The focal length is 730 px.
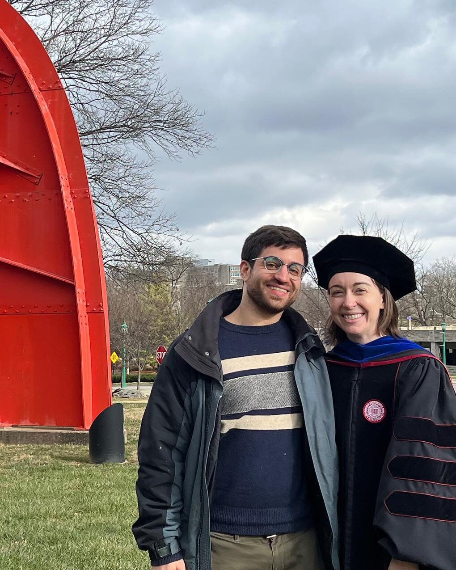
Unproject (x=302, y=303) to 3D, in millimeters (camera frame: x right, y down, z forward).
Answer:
(5759, 1439, 56564)

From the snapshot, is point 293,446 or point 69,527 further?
point 69,527

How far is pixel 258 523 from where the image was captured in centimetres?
255

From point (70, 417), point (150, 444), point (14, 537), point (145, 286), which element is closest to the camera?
point (150, 444)

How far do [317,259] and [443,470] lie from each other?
943mm

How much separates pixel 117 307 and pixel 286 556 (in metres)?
50.1

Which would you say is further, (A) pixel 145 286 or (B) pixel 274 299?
(A) pixel 145 286

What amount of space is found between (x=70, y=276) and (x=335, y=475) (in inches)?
322

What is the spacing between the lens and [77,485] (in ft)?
26.4

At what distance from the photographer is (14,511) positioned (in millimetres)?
6658

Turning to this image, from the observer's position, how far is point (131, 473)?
8.98 m

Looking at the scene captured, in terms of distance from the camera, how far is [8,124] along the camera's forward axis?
34.9 ft

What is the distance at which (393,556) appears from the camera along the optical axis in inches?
90.3

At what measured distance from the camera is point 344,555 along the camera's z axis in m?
2.48

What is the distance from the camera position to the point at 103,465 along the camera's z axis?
9.42 m

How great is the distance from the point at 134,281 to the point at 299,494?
62.5ft

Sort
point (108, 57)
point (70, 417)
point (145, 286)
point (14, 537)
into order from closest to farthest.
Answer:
point (14, 537), point (70, 417), point (108, 57), point (145, 286)

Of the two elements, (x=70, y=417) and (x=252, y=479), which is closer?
(x=252, y=479)

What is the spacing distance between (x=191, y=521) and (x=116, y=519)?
4299 mm

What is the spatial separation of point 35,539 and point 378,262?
4226 millimetres

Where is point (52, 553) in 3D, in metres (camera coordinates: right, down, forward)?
(-1.33, 2.03, 5.36)

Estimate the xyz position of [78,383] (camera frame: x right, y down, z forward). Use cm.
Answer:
(-212, 139, 1017)

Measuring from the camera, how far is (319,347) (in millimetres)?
2737
